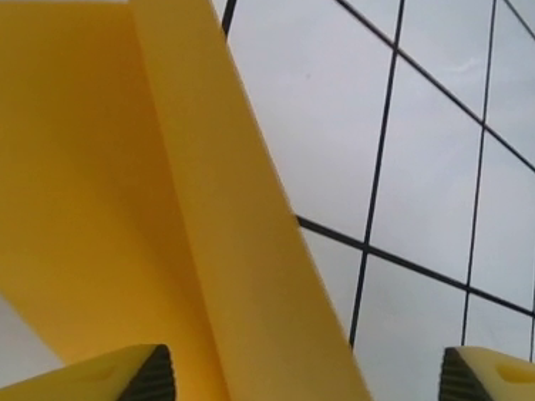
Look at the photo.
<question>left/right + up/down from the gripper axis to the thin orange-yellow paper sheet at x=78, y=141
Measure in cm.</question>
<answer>left by 6.2 centimeters, then up by 1.0 centimeters</answer>
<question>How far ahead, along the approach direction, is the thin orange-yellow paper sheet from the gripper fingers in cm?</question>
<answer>7.1 centimeters</answer>
